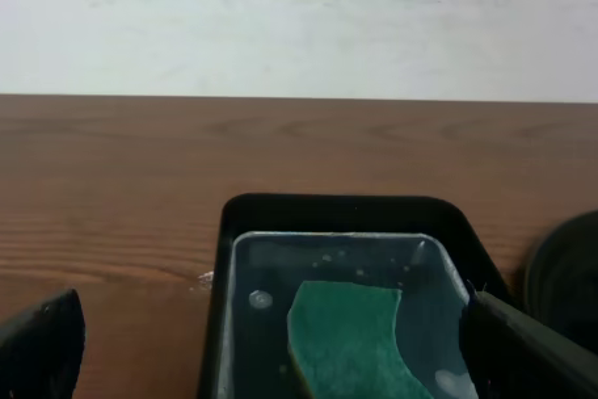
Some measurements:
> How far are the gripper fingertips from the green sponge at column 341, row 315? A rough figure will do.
18 centimetres
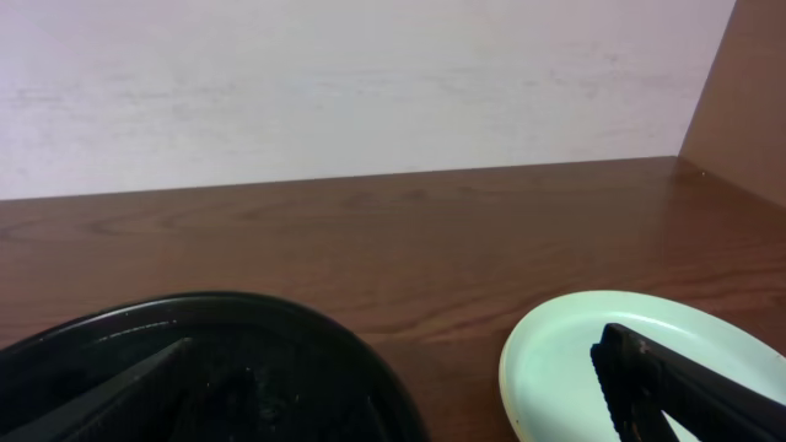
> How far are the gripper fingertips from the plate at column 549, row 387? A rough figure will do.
23 centimetres
